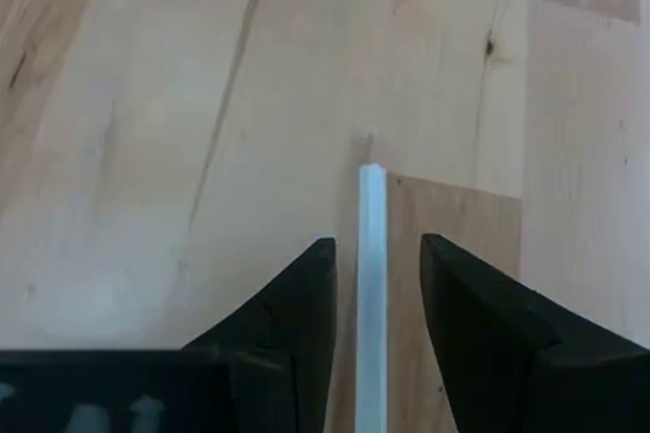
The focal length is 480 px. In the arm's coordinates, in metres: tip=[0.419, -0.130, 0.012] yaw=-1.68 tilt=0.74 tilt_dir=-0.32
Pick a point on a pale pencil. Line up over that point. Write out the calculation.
Pale pencil: pixel (371, 302)
Spot straight below the gripper: (364, 265)
Offset right in the picture ~ 0.002 m
Offset up in the picture ~ -0.009 m
Picture right, in the arm's axes = (cos(yaw), sin(yaw)) = (cos(-1.68), sin(-1.68)) = (-0.109, -0.994)
Picture up, in the arm's axes = (-sin(yaw), cos(yaw)) = (0.994, -0.109)
Move = offset right * picture right + offset up * picture up = 0.002 * (-0.109, -0.994) + (-0.009) * (0.994, -0.109) = (-0.009, -0.001) m
Goal = tip + move = (0.419, -0.130) + (-0.009, -0.001) = (0.410, -0.131) m
Distance to move = sqrt((-0.009)**2 + (-0.001)**2) = 0.009 m
Lined up to begin with (within 0.02 m)? 0.009 < 0.02, so yes
